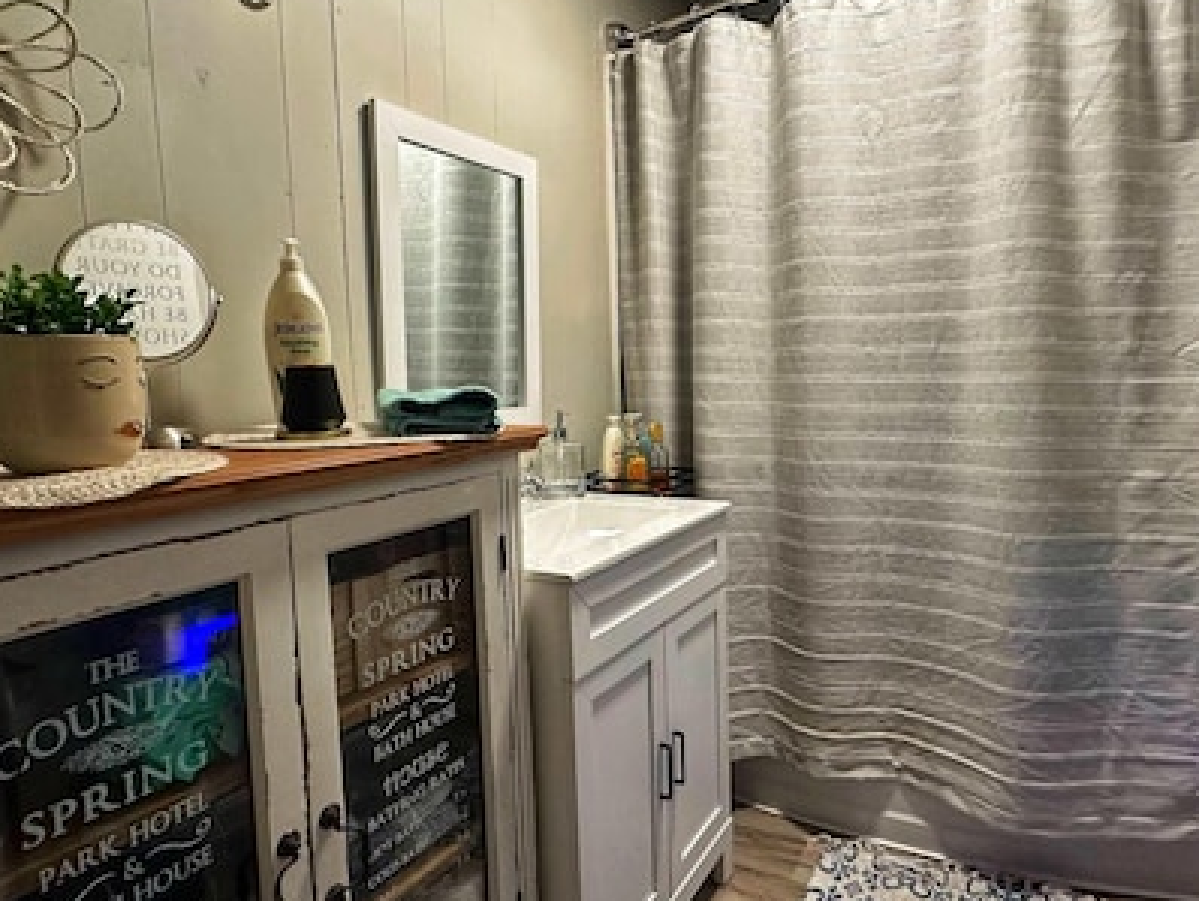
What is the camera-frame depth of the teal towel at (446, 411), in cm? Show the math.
Edge pixels: (377, 415), (499, 410)
True size across the view ≈ 18.3 cm
Apparent size = sqrt((499 - 377)^2 + (415 - 410)^2) = 122 px
Focal length ≈ 790 px
Distance from the camera = focal length * true size / apparent size = 790 * 18.3 / 122 = 118.5 cm
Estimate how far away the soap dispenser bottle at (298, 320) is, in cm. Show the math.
Edge pixels: (293, 238), (274, 403)
True size across the view ≈ 24.3 cm
Apparent size = sqrt((293 - 274)^2 + (403 - 238)^2) = 166 px
Distance from the camera = focal length * true size / apparent size = 790 * 24.3 / 166 = 115.6 cm
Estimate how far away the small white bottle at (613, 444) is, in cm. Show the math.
Edge pixels: (613, 414), (610, 481)
True size across the view ≈ 17.2 cm
Apparent size = sqrt((613 - 610)^2 + (481 - 414)^2) = 67 px
Distance from the camera = focal length * true size / apparent size = 790 * 17.2 / 67 = 202.8 cm
